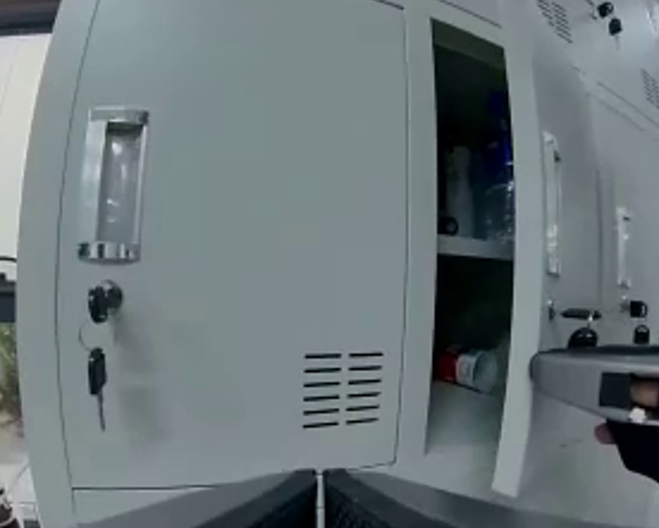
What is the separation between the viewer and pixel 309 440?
0.857ft

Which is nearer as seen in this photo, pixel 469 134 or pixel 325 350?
pixel 325 350

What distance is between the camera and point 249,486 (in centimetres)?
9.0

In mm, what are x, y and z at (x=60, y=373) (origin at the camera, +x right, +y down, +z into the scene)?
(-182, 72, 202)

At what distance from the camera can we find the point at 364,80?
29.2 cm

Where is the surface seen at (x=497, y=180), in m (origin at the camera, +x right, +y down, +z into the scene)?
(0.236, -0.120, 0.482)

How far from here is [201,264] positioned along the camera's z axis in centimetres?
24.1

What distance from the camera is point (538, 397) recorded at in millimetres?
227

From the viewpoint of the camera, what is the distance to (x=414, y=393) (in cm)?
29.5

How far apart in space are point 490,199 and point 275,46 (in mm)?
362

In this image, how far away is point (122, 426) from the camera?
215 mm

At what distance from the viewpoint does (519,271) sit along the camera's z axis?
23.9 cm

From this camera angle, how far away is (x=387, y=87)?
300mm

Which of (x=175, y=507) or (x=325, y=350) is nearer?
(x=175, y=507)

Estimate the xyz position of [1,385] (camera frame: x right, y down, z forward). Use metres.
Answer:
(-0.932, 0.328, 0.767)

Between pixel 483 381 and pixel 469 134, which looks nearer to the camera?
pixel 483 381

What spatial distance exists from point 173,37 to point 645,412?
1.267 ft

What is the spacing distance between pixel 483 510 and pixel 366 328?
0.682 feet

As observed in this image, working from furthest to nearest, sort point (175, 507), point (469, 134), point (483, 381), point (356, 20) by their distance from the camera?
point (469, 134) > point (483, 381) > point (356, 20) > point (175, 507)

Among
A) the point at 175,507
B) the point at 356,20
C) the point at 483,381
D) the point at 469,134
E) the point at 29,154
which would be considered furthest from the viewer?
the point at 469,134

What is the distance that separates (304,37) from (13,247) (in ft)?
3.13

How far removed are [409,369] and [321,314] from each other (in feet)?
0.31

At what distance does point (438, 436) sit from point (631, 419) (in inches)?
8.99
